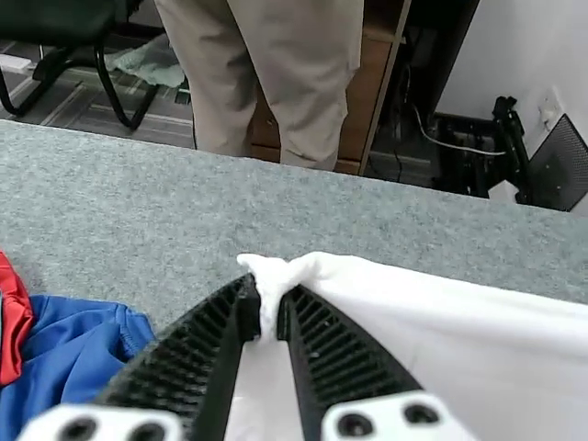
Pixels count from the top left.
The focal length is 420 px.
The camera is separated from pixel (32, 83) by 168.0 centimetres.
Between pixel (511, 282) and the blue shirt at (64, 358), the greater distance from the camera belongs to pixel (511, 282).
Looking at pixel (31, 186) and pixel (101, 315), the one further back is pixel (31, 186).
